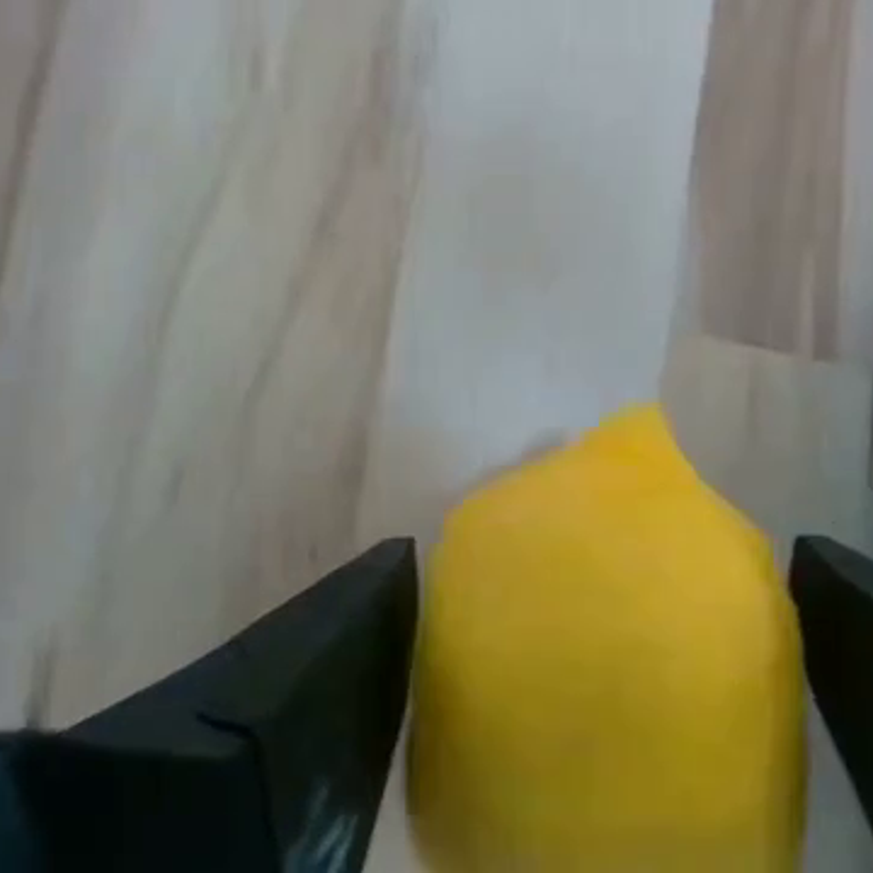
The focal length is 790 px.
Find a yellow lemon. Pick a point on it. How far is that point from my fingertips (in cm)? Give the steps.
Where the fingertips would meet: at (610, 579), depth ≈ 10.9 cm
Yellow lemon: at (605, 752), depth ≈ 8.2 cm
Forward = object depth - fingertip depth = 8.2 - 10.9 = -2.7 cm
Right of the fingertips ≈ -0.3 cm
Down from the fingertips ≈ 1.3 cm
Total distance = sqrt(forward^2 + right^2 + down^2) = sqrt((-2.7)^2 + (-0.3)^2 + 1.3^2) = 3.0 cm
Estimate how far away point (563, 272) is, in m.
0.125
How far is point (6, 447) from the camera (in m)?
0.107
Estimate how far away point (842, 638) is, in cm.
9.1
